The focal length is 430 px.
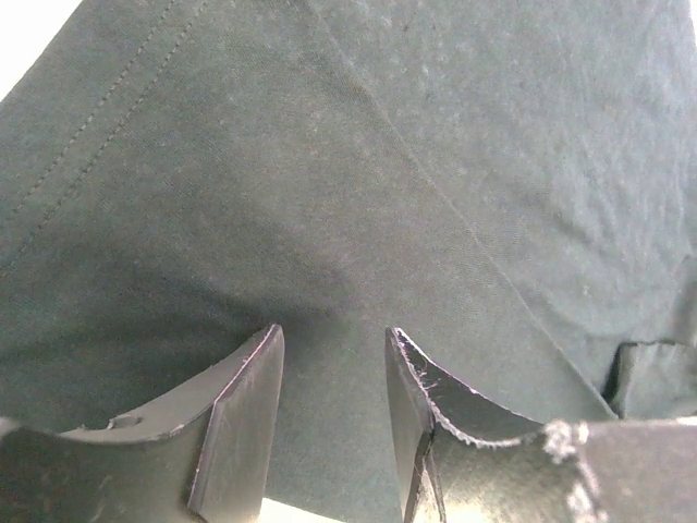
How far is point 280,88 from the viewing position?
12.7cm

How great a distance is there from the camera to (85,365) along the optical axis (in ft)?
0.379

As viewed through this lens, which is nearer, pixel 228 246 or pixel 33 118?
pixel 33 118

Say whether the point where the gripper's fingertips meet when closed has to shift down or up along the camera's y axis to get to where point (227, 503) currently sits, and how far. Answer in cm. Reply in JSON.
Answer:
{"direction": "down", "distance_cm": 2.2}

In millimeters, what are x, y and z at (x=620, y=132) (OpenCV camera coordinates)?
(158, -79, 250)

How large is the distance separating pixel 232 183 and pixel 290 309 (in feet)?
0.157

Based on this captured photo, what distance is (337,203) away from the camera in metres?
0.148

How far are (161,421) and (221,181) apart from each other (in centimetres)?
7.4

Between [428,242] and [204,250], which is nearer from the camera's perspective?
[204,250]

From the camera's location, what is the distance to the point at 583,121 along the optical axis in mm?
226

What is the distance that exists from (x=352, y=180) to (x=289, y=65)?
4.2 centimetres

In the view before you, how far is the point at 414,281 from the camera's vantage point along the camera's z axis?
181 millimetres

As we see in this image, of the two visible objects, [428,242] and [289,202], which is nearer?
[289,202]

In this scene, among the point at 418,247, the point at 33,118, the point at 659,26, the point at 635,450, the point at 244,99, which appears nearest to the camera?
the point at 635,450

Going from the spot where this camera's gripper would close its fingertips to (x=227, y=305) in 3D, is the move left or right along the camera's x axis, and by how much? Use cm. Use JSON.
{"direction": "left", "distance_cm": 3.2}

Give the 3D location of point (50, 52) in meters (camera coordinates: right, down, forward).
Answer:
(-0.069, -0.048, 0.095)

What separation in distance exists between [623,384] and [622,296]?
85 mm

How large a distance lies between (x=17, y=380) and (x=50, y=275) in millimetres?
29

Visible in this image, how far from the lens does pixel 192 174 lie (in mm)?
119

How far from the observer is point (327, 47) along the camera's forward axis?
5.21 inches

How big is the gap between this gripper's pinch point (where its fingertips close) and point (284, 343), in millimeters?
17

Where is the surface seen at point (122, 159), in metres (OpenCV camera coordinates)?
(-0.060, -0.027, 0.108)

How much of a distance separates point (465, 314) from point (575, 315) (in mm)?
114

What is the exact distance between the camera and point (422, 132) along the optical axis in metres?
0.165

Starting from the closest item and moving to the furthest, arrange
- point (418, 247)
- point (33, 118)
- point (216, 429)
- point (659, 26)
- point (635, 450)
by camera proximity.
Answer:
point (635, 450) < point (216, 429) < point (33, 118) < point (418, 247) < point (659, 26)

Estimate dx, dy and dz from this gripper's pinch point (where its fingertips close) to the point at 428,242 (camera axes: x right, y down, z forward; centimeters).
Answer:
(3.9, -3.4, 3.2)

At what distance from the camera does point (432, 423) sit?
7.1 centimetres
